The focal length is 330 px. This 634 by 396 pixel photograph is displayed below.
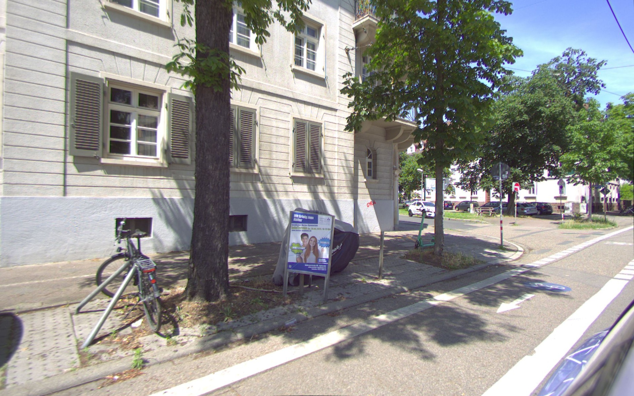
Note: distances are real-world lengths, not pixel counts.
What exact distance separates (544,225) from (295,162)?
1807 cm

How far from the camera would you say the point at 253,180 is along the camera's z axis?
31.3ft

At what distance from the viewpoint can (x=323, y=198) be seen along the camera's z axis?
1127 centimetres

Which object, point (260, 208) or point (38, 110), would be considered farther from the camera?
point (260, 208)

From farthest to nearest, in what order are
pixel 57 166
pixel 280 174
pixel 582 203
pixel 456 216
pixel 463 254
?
pixel 582 203 → pixel 456 216 → pixel 280 174 → pixel 463 254 → pixel 57 166

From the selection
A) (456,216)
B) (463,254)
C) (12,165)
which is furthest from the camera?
(456,216)

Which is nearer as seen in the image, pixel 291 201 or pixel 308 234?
pixel 308 234

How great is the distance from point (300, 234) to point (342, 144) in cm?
740

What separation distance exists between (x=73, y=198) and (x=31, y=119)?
1.62 meters

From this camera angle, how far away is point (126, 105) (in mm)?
7592

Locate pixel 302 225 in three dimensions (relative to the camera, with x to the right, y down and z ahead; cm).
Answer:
(-15, 45, 492)

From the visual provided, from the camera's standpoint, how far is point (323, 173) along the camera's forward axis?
1129 cm

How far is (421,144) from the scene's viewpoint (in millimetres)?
8568

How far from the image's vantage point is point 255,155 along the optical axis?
9.62 metres

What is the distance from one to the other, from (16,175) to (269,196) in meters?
5.71

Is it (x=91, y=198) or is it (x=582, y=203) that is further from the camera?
(x=582, y=203)

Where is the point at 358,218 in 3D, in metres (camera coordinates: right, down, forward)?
(1.79, 0.92, 12.79)

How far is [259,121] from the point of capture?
31.7 ft

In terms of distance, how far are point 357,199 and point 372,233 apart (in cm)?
139

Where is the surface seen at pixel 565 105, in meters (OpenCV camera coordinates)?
(19.36, -6.57, 25.12)

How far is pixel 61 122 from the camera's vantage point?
6.67 m

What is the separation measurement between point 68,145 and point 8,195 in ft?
4.38

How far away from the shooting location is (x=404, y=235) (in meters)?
12.5
